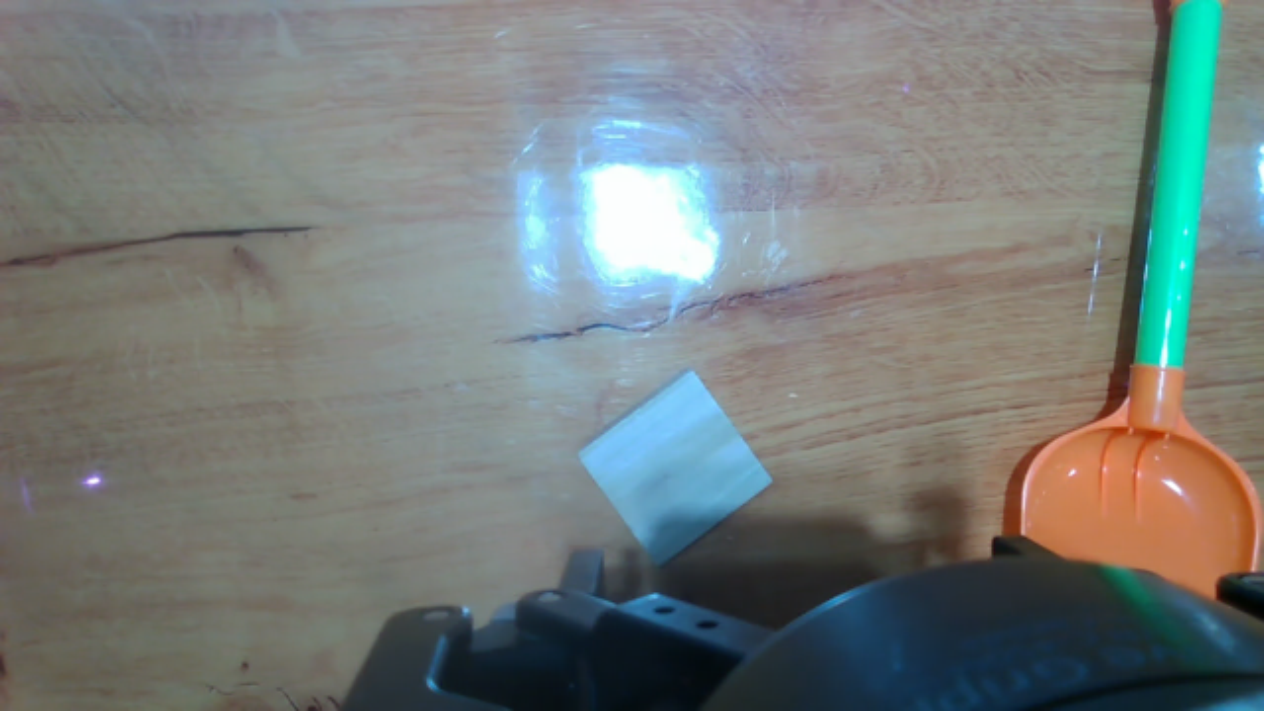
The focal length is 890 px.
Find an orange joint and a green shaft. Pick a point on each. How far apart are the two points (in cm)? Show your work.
Orange joint: pixel (1156, 388), depth ≈ 39.5 cm
Green shaft: pixel (1178, 176), depth ≈ 39.7 cm
Offset across the image ≈ 9.4 cm
Depth offset = 39.7 - 39.5 = 0.2 cm
Straight-line distance = √(offset across the image² + depth offset²) = √(9.4² + 0.2²) = 9.4 cm
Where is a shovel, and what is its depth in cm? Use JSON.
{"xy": [1138, 496], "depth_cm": 41.9}
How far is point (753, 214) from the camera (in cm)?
42.6
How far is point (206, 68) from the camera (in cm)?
42.6
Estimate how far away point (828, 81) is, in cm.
42.4
